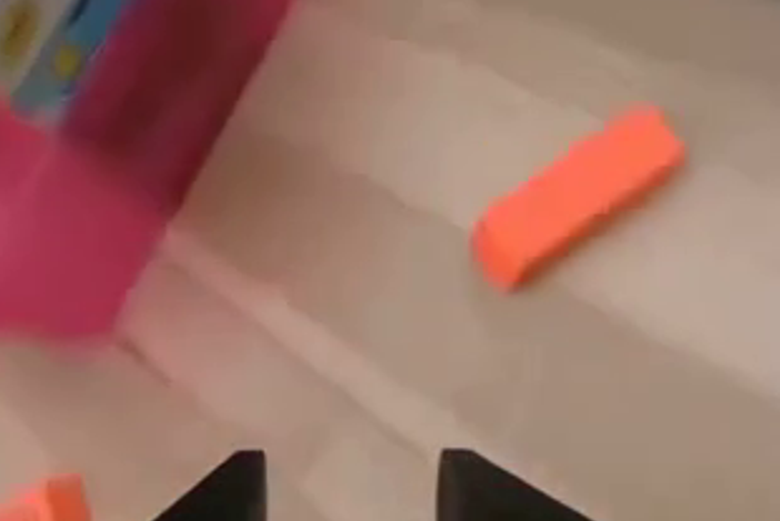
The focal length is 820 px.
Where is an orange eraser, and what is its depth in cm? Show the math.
Pixel: (625, 159)
Opposite edges: (478, 262), (667, 128)
Apparent size = √((667 − 478)² + (262 − 128)²) = 232 px
Actual size ≈ 5.8 cm
Depth = focal length × actual size ÷ apparent size = 820 × 5.8 ÷ 232 = 20.5 cm
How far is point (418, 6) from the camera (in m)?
0.26
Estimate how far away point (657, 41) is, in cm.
22.3
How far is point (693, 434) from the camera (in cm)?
19.7
